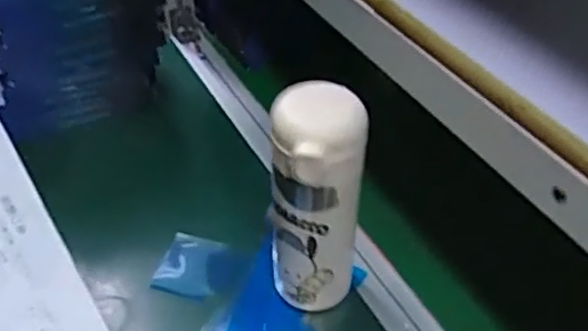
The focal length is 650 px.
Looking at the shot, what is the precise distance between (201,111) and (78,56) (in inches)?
5.71

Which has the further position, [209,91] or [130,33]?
[209,91]

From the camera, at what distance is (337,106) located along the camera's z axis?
41.3 cm

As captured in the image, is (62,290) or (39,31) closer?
(62,290)

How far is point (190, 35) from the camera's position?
825 mm

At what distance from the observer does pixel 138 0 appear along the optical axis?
65.5cm

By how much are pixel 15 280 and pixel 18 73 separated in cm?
37.8

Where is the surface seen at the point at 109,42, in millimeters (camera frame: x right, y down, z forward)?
(-189, -126, 666)

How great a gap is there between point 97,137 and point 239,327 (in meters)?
0.304

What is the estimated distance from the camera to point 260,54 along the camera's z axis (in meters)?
0.780

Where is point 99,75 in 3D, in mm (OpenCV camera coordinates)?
(-203, -94, 682)

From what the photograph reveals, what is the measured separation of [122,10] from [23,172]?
0.353 meters

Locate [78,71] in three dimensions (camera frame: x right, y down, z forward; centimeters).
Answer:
(-22.2, -9.7, 67.0)

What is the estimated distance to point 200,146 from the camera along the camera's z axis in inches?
29.20

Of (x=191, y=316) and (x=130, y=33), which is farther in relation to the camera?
(x=130, y=33)

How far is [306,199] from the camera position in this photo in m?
0.436

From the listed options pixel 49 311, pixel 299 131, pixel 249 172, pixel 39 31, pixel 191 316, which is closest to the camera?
pixel 49 311

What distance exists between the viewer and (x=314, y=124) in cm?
40.5

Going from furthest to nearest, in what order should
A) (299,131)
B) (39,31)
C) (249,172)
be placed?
(249,172) > (39,31) > (299,131)

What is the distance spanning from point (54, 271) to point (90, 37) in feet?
1.230

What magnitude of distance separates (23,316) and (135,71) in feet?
1.344

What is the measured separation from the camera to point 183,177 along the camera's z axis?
2.425 ft

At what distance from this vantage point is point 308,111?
407mm
